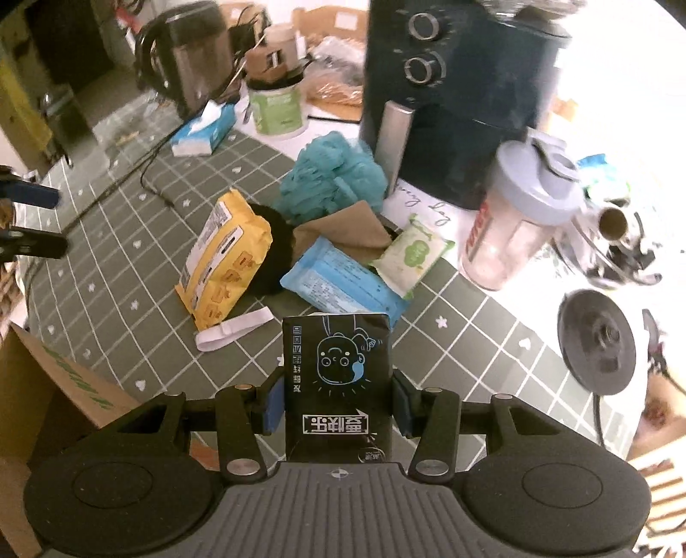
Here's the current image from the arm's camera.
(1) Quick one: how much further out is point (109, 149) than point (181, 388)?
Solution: Depth difference is 227 millimetres.
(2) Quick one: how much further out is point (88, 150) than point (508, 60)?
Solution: Depth difference is 218 millimetres.
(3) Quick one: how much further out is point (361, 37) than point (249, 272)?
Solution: Depth difference is 299 millimetres.
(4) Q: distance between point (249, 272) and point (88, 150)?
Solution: About 491 millimetres apart.
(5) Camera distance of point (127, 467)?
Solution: Around 51 millimetres.
